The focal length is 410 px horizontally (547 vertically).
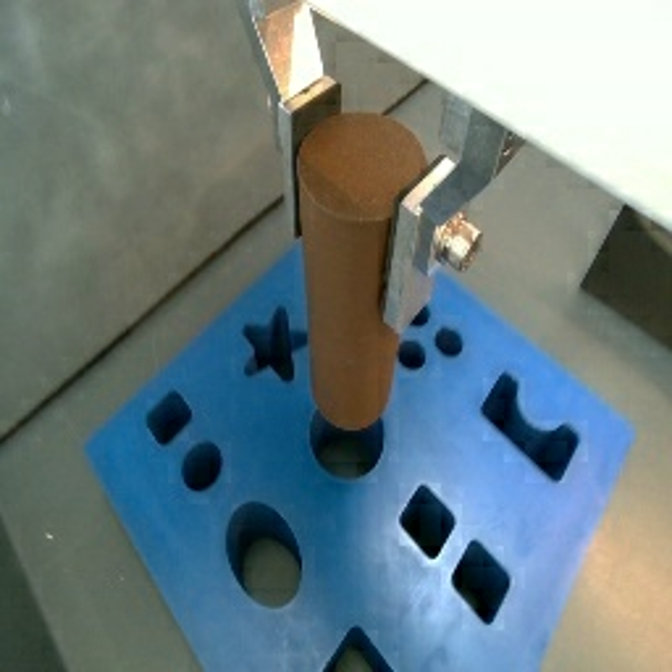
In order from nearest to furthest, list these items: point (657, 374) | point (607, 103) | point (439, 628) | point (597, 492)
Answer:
point (607, 103) → point (439, 628) → point (597, 492) → point (657, 374)

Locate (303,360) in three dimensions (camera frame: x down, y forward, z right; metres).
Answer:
(0.011, 0.264, -0.016)

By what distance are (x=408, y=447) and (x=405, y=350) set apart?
58 mm

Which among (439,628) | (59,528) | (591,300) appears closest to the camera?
(439,628)

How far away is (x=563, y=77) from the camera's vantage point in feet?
0.21

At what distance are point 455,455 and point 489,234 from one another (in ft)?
0.71

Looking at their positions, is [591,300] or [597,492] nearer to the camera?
[597,492]

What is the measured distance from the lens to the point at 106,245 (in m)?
0.32

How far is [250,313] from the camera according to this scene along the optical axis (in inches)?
11.10

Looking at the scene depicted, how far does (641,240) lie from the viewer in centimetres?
30.8

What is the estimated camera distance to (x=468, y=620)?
19.6cm

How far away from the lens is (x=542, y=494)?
0.22m

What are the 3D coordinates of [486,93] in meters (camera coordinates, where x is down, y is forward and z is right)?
(-0.033, 0.073, 0.028)

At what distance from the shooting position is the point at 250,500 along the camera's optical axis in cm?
22.3

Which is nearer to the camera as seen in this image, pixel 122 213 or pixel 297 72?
pixel 297 72

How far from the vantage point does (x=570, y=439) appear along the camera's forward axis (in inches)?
9.63

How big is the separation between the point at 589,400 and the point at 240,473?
213 mm

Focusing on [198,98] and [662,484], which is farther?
[198,98]

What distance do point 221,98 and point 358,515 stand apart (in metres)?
0.30

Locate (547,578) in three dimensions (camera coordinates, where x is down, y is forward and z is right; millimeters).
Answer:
(90, 204, 110)

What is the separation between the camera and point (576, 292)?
358 millimetres

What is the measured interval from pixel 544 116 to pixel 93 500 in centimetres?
30.4

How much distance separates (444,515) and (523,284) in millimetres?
206
